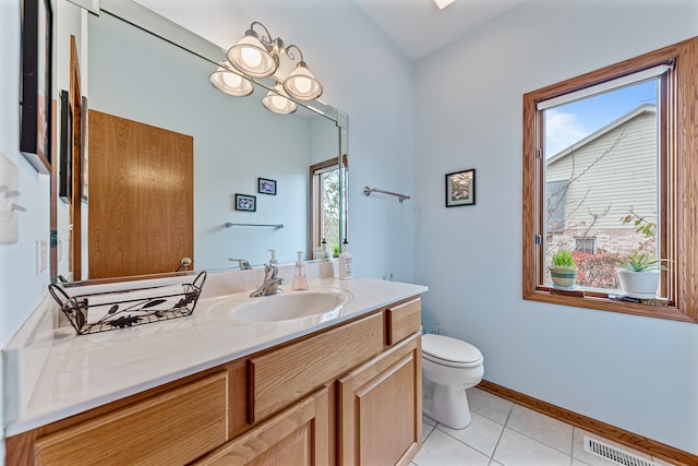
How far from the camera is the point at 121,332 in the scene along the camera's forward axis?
2.21ft

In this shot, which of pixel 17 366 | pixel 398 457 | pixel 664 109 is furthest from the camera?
pixel 664 109

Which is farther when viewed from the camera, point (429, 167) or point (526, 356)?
point (429, 167)

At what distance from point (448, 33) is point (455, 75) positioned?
0.31m

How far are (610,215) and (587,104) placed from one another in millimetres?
697

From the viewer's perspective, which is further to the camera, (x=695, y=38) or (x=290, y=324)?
(x=695, y=38)

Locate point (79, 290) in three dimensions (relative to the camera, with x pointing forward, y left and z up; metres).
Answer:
(0.80, 0.82, -0.18)

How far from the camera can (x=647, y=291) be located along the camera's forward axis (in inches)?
53.8

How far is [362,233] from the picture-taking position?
1810 millimetres

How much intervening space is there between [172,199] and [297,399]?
33.4 inches

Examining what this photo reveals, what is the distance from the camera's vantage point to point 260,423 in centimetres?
64

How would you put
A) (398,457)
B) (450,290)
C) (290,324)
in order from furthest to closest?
(450,290) → (398,457) → (290,324)

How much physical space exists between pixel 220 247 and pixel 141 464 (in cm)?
77

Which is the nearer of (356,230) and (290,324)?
(290,324)

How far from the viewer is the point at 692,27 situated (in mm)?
1269

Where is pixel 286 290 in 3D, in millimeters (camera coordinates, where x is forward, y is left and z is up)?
(1210, 290, -267)

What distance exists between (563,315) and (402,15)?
2254mm

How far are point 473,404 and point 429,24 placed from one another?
2684mm

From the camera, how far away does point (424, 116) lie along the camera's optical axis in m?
2.25

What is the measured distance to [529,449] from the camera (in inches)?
53.7

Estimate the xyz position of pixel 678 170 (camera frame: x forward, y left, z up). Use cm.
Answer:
(130, -164, 31)

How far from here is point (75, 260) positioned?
32.8 inches

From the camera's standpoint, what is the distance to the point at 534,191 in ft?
5.63
